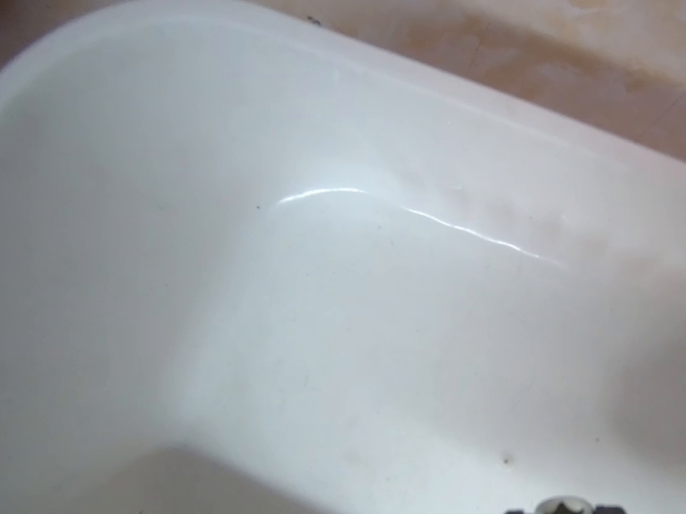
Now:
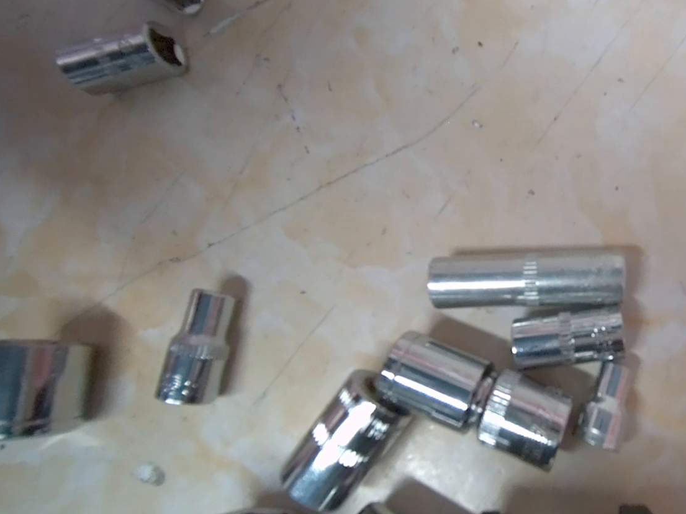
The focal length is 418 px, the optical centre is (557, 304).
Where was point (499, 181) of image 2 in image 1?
out of view
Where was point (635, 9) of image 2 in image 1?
out of view
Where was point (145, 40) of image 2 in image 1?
out of view
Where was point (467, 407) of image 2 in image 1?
out of view
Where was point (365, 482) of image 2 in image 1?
out of view
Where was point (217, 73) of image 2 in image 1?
out of view
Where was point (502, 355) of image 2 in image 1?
out of view
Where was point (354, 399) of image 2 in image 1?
out of view
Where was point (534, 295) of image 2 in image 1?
out of view
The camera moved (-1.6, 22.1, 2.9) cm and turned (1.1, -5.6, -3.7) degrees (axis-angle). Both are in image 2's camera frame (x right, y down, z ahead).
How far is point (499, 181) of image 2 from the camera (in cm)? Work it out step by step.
Same point in image 1: out of view, so can't triangulate
Depth ≈ 10.9 cm
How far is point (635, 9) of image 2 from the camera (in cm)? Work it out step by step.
Same point in image 1: out of view, so can't triangulate
Depth ≈ 11.0 cm
